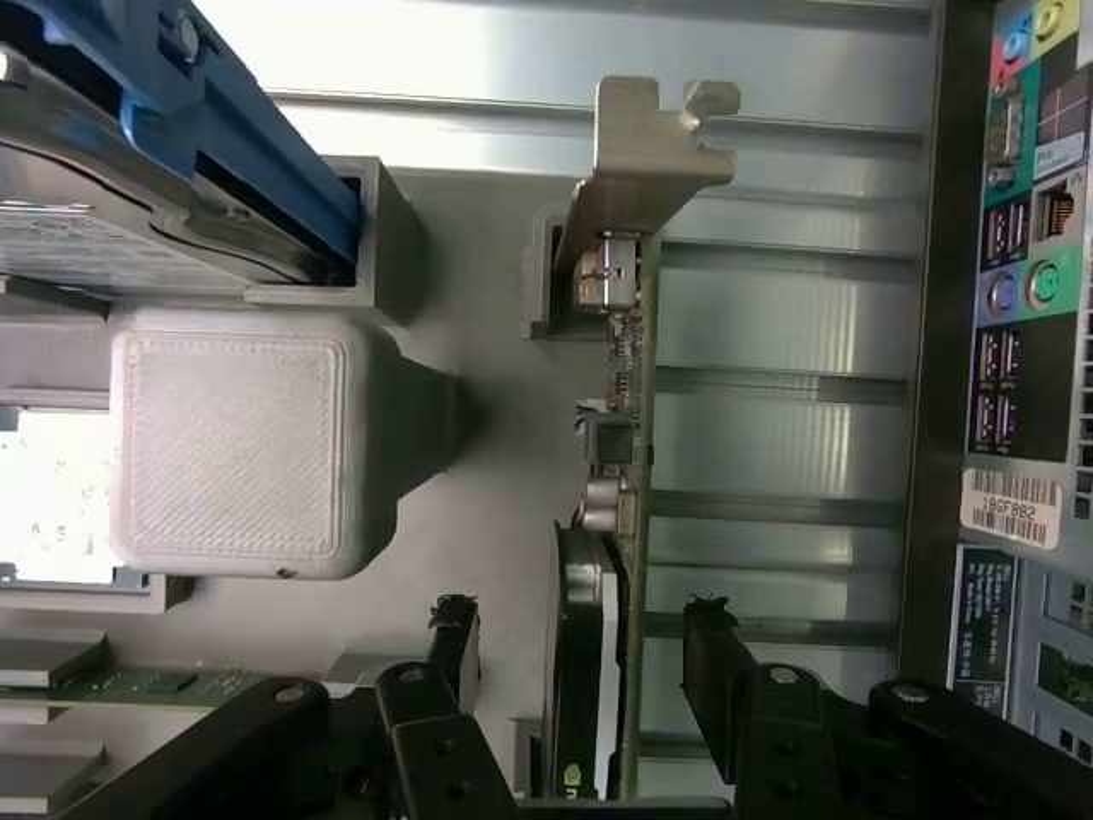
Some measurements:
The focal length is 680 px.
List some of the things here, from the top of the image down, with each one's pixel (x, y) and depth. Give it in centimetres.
- blue plastic drive caddy: [187, 96], 8.6 cm
- hard drive: [139, 154], 8.6 cm
- green circuit board: [632, 361], 13.6 cm
- white plastic block: [248, 443], 6.8 cm
- green circuit board: [193, 689], 19.2 cm

